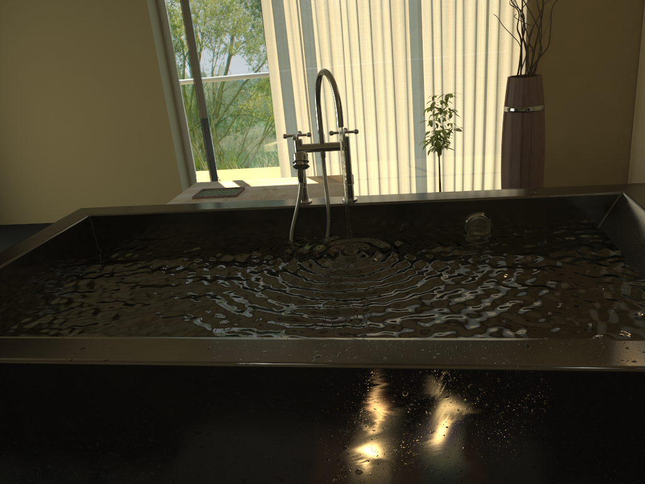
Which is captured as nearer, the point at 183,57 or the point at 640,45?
the point at 640,45

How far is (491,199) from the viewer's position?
6.05 feet

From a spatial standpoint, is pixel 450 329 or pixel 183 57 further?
pixel 183 57

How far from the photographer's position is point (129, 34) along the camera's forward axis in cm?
409

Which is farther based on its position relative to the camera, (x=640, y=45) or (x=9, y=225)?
(x=9, y=225)

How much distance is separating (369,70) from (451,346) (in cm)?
314

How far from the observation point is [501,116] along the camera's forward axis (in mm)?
3814

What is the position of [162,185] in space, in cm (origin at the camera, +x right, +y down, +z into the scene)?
(-128, -38, 447)

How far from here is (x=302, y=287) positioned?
1614mm

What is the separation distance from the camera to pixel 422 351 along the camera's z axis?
3.36 ft

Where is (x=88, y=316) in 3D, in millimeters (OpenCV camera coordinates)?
(-654, 231, 1562)

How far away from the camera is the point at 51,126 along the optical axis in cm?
445

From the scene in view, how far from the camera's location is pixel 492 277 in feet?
5.07

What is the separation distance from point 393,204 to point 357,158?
224 cm

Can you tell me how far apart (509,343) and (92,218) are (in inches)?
65.3

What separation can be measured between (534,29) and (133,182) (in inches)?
125

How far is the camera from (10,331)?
152cm

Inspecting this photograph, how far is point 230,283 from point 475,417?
88 cm

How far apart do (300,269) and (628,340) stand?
95 centimetres

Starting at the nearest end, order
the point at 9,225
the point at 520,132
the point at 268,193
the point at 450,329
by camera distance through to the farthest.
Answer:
the point at 450,329 < the point at 520,132 < the point at 268,193 < the point at 9,225

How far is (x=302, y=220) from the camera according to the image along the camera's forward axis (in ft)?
6.50

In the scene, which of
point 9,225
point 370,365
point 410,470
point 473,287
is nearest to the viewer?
point 370,365

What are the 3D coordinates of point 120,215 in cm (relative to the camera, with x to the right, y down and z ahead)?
(-76, -7, 210)
